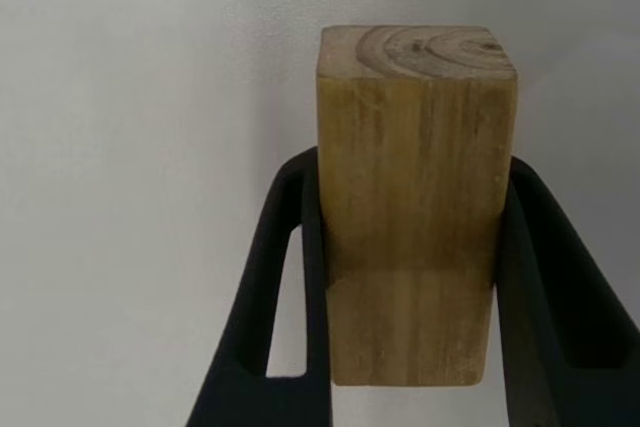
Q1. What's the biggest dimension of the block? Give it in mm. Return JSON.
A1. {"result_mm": 66}

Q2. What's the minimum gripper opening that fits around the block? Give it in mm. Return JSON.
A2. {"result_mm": 30}

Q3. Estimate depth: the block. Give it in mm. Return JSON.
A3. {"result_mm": 105}

